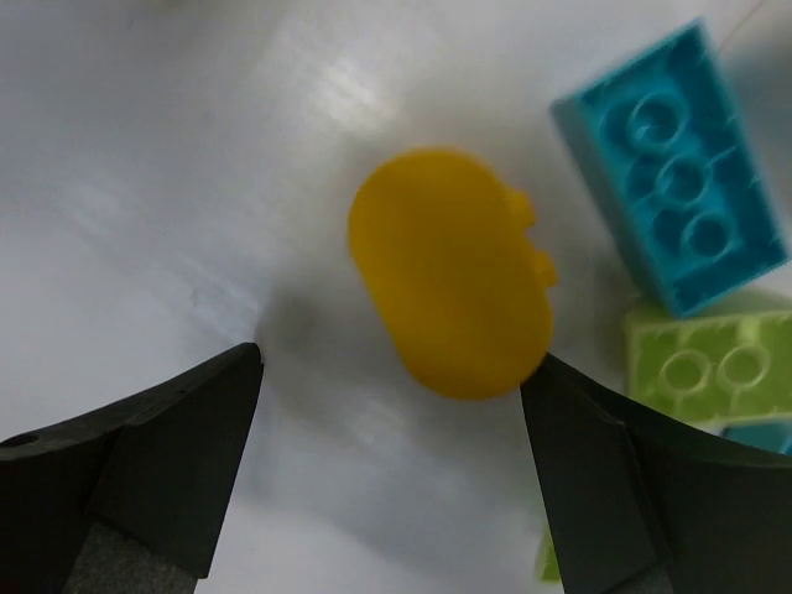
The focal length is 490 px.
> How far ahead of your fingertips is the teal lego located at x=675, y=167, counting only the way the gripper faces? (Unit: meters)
Approx. 0.016 meters.
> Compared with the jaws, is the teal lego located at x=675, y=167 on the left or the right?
Right.
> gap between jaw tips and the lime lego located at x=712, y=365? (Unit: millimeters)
Approx. 90 millimeters.
